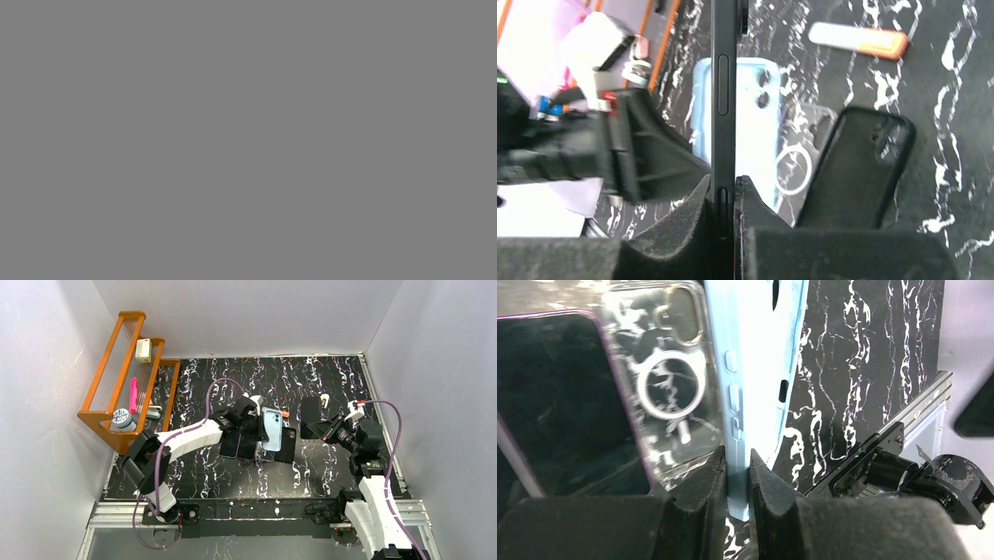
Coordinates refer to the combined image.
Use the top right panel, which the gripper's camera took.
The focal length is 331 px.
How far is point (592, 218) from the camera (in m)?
0.829
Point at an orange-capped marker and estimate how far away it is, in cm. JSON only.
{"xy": [858, 39], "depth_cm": 33.0}
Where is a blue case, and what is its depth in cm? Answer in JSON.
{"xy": [759, 120], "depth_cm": 28.6}
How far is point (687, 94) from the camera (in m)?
0.601
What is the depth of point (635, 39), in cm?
28.7
